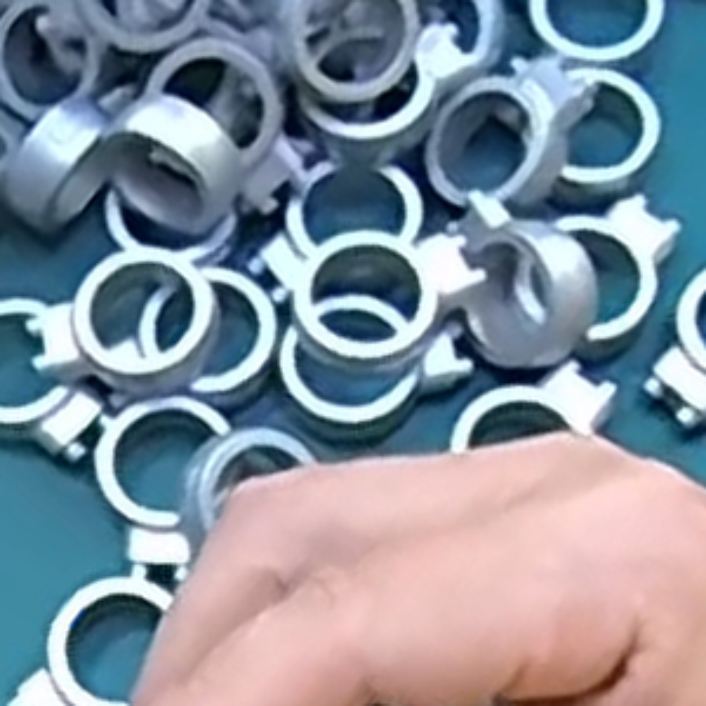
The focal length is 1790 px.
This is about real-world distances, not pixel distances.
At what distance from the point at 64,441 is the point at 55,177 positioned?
5.0 cm

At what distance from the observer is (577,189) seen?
0.346m

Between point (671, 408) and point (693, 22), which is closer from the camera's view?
point (671, 408)

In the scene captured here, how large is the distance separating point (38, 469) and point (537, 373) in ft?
0.306

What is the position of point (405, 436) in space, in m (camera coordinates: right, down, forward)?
(0.010, 0.016, 0.336)

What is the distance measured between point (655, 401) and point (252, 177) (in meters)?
0.085

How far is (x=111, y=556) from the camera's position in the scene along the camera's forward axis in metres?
0.318

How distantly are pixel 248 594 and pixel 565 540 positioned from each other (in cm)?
4.3

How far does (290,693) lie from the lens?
0.220 meters

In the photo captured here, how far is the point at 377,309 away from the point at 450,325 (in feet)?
0.047

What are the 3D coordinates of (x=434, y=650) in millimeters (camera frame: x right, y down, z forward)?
(10, 36, 219)

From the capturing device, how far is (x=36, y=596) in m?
0.318

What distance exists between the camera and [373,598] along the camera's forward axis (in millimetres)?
220

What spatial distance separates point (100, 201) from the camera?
1.124 feet

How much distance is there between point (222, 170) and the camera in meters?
0.326

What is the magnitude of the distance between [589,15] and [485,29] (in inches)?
1.07

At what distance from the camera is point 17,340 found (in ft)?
1.088

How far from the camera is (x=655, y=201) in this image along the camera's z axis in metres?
0.345

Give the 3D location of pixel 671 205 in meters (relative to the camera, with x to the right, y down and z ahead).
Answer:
(0.059, -0.027, 0.345)
